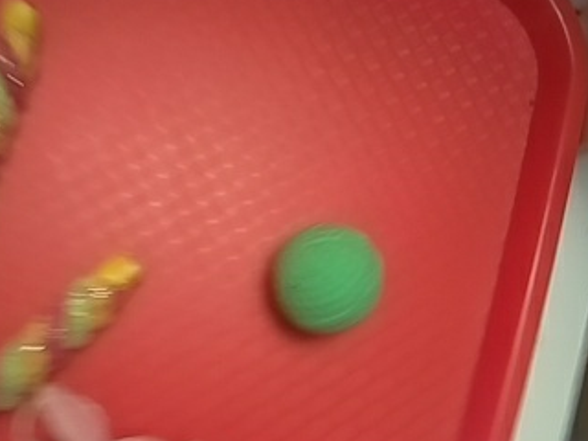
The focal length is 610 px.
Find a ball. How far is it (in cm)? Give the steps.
Location: (329, 271)
Endpoints: (274, 279), (383, 279)
Size in the image = 383 − 274 = 109 px
Actual size ≈ 4.1 cm
Distance from the camera = focal length × actual size ÷ size in the image = 610 × 4.1 ÷ 109 = 22.9 cm
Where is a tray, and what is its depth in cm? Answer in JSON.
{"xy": [232, 98], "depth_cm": 24.5}
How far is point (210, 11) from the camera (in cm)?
24.3
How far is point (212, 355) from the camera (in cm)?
24.2
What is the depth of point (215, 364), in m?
0.243
